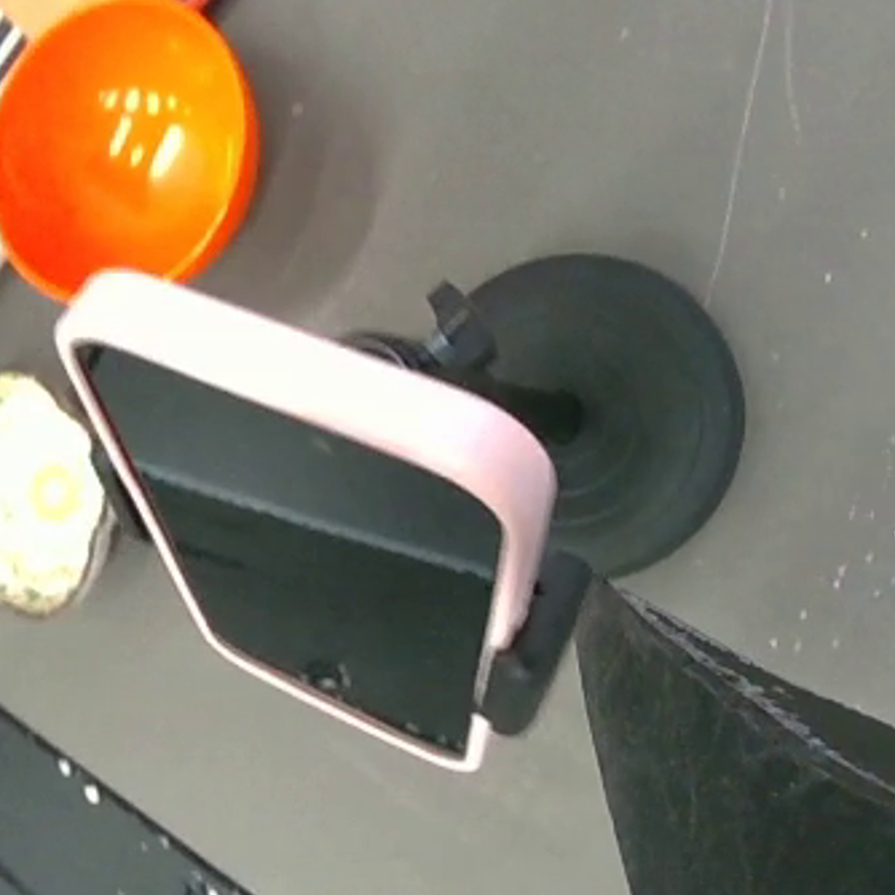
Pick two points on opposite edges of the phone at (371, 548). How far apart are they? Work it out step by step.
True span ≈ 7.7 cm
Edge pixels: (104, 449), (526, 605)
Span in the image = sqrt((526 - 104)^2 + (605 - 449)^2) = 450 px
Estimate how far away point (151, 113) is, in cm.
40.1
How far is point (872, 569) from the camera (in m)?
0.327
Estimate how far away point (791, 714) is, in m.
0.097
